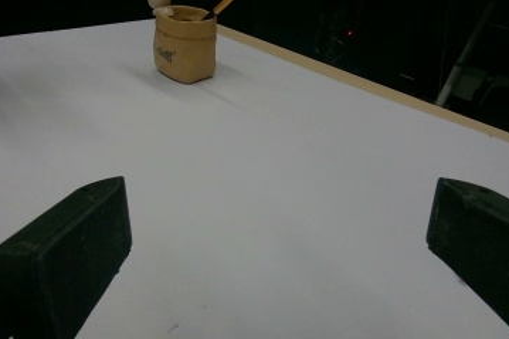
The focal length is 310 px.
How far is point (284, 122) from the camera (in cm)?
34.2
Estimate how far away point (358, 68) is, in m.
1.96
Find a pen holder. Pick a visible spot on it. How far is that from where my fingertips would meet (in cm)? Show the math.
Where the fingertips would meet: at (276, 186), depth ~ 11.2 cm
Pen holder: at (185, 34), depth ~ 35.8 cm
Forward = object depth - fingertip depth = 35.8 - 11.2 = 24.6 cm
Right of the fingertips ~ -8.6 cm
Down from the fingertips ~ -16.2 cm
Total distance = sqrt(forward**2 + right**2 + down**2) = sqrt(24.6**2 + (-8.6)**2 + (-16.2)**2) = 30.7 cm
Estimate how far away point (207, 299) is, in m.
0.18
